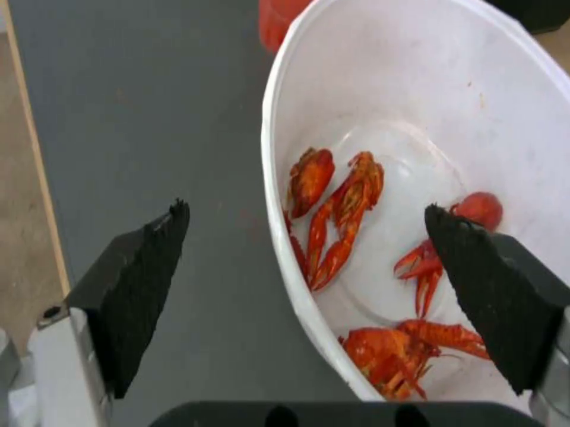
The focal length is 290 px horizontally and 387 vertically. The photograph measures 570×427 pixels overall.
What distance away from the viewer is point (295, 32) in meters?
0.166

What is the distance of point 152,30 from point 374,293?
0.864ft

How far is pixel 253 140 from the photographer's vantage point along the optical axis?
253 mm

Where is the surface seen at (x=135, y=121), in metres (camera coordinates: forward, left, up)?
(0.236, 0.124, 0.056)

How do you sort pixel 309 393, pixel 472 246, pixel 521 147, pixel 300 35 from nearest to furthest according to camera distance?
pixel 472 246 < pixel 300 35 < pixel 309 393 < pixel 521 147

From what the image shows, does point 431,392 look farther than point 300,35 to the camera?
Yes

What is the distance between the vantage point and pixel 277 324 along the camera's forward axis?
0.210m

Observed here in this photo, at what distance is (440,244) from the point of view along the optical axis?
4.48 inches

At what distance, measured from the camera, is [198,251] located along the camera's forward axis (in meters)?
0.215

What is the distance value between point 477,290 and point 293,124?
15.2 centimetres

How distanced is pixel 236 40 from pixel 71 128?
0.503ft

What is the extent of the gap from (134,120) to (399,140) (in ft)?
0.775

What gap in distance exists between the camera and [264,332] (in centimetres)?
20.7

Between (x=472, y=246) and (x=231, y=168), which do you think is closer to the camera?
(x=472, y=246)

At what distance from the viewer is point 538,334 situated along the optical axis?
74mm

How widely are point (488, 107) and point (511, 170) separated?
1.69 inches

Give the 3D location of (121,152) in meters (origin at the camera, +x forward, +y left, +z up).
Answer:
(0.226, 0.130, 0.036)

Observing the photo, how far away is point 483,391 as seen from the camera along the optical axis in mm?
195

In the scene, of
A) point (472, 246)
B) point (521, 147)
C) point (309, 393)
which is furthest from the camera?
point (521, 147)

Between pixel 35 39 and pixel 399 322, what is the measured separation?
0.344 meters

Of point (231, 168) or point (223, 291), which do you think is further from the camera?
point (231, 168)

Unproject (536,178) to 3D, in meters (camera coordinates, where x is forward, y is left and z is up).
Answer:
(0.221, -0.194, 0.020)

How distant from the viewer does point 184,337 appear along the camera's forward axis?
196mm
